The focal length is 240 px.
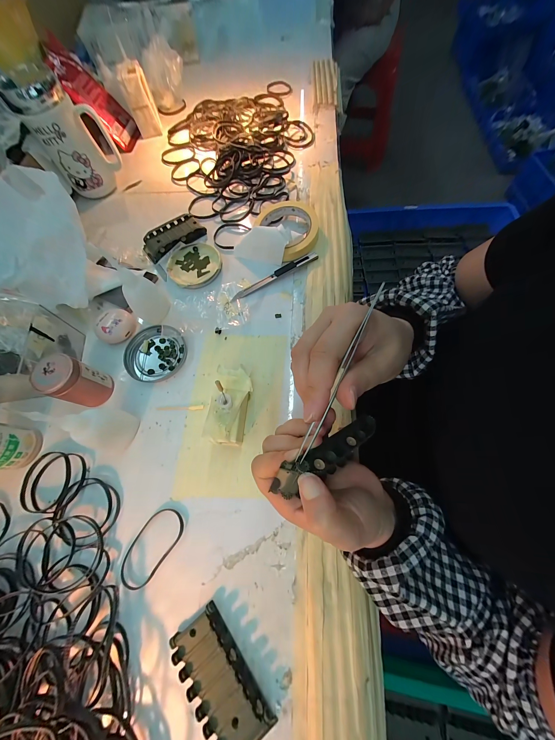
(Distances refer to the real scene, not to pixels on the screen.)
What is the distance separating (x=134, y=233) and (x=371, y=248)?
64.0 cm

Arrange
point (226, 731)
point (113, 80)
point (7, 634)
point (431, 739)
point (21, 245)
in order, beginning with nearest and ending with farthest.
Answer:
point (226, 731) → point (7, 634) → point (21, 245) → point (431, 739) → point (113, 80)

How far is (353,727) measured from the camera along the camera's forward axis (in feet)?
0.62

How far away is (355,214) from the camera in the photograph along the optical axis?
0.71 m

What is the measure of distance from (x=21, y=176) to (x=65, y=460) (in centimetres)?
37.9

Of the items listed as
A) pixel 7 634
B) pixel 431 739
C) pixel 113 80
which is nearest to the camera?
pixel 7 634

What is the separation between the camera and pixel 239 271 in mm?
363

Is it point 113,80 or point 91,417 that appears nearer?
point 91,417

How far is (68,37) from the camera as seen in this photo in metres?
0.52

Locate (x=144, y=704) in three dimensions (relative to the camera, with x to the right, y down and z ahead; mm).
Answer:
(-114, 287, 207)

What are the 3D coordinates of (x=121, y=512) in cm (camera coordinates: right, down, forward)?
(-16.7, 15.3, 25.9)

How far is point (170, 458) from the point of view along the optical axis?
0.905 ft

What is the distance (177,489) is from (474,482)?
1.369 feet

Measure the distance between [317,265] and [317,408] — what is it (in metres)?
0.28

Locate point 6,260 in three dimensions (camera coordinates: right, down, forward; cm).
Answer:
(-31.7, -12.8, 28.2)

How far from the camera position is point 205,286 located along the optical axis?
0.35 meters

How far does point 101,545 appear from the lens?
0.798ft

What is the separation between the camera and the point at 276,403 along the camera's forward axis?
0.29 metres

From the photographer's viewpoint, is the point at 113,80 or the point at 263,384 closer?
the point at 263,384

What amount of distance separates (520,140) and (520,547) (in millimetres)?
2347

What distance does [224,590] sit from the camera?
0.753 ft

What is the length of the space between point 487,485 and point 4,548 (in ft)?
1.96

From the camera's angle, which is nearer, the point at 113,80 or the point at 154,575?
the point at 154,575
